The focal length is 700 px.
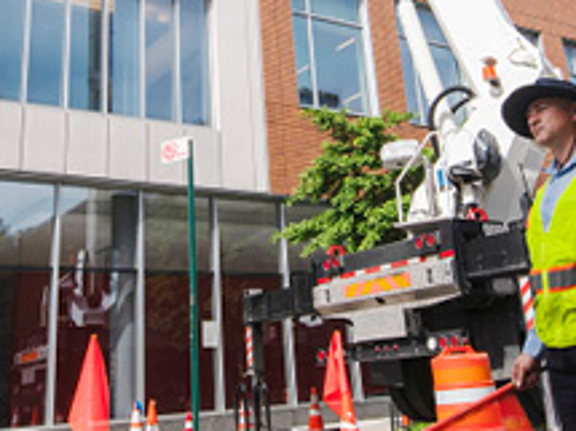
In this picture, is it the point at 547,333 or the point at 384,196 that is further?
the point at 384,196

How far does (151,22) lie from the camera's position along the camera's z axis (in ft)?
48.4

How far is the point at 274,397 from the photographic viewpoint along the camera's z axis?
13.4 metres

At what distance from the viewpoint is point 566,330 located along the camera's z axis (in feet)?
8.97

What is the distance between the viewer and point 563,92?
2.94 m

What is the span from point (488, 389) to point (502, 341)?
3.83 ft

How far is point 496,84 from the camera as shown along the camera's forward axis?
9.65 m

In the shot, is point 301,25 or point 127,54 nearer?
point 127,54

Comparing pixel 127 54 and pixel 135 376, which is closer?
pixel 135 376

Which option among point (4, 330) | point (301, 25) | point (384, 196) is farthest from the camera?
point (301, 25)

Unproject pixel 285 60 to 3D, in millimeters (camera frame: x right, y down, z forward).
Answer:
(-306, -3286, 16154)

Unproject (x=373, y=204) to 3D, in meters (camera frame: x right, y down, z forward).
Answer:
(1.24, -0.11, 12.76)

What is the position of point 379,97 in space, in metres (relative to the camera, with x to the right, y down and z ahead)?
(1.78, -2.62, 17.79)

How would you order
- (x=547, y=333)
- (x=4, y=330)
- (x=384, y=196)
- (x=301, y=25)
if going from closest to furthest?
1. (x=547, y=333)
2. (x=4, y=330)
3. (x=384, y=196)
4. (x=301, y=25)

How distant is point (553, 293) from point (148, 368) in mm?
10199

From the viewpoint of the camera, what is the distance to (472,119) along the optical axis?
376 inches

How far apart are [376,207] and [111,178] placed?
4637mm

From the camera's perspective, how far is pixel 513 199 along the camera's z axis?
29.7 ft

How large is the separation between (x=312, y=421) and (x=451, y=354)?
527 cm

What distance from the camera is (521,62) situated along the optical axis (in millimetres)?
9717

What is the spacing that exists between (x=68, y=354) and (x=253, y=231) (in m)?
4.68

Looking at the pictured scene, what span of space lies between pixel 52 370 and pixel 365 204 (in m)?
6.01

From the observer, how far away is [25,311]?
36.3ft
